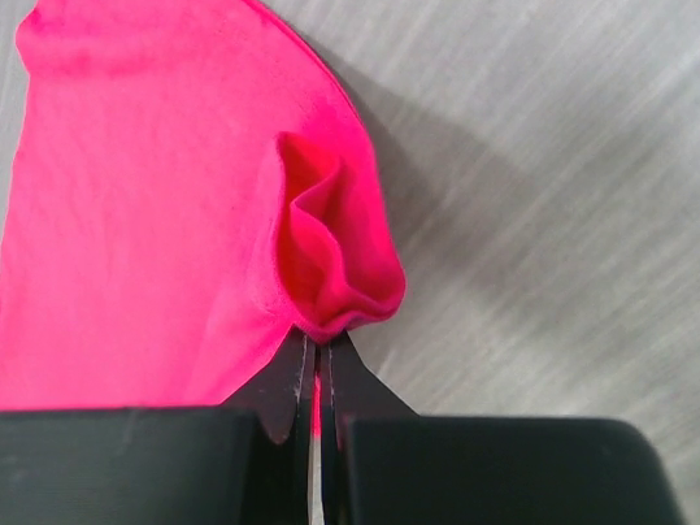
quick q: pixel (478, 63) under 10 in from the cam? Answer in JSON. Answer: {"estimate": true}
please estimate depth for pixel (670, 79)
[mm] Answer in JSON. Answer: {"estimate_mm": 172}
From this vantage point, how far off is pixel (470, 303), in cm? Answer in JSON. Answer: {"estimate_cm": 22.7}
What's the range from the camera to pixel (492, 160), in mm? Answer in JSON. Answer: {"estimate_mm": 207}
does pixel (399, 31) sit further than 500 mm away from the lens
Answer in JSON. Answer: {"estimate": false}
